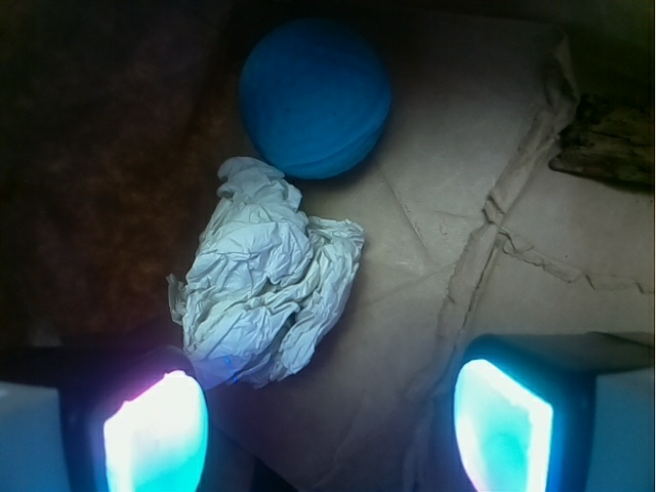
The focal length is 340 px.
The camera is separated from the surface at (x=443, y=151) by 10.1 cm.
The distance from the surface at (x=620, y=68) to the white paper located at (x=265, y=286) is 11.8 cm.
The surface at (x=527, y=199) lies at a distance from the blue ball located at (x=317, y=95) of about 6.7 cm.
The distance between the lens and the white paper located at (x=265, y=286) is 8.3 cm.
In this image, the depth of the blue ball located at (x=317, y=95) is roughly 8.6 cm.
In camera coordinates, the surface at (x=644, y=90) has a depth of 8.3 cm.
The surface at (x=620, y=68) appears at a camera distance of 8.5 cm.
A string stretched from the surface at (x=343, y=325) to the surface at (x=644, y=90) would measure 11.3 cm.
